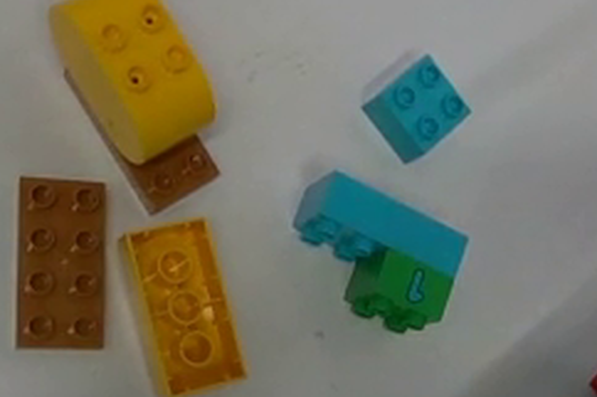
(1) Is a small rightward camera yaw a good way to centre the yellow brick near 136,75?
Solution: no
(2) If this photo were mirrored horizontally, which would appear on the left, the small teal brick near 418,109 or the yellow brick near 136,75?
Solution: the small teal brick
